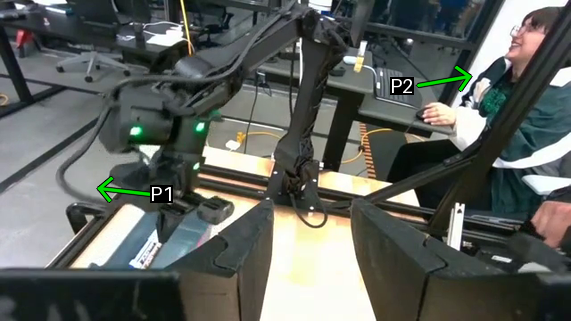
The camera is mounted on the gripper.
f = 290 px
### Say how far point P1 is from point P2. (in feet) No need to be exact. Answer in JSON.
{"value_ft": 10}

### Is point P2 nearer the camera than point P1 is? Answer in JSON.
{"value": false}

